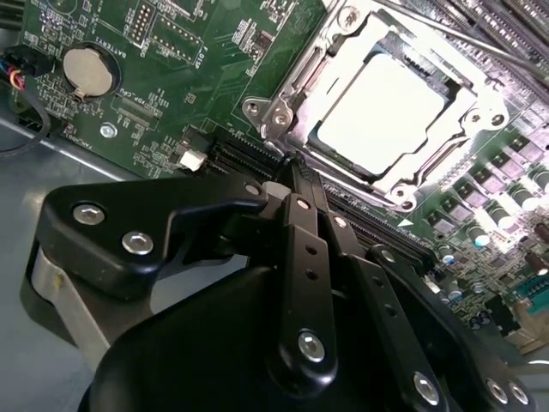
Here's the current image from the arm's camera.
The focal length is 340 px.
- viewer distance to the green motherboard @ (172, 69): 14.5 centimetres
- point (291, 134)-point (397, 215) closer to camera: point (291, 134)
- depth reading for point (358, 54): 13.2 centimetres
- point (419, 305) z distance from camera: 10.3 centimetres
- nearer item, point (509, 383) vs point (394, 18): point (509, 383)
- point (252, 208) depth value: 11.1 centimetres
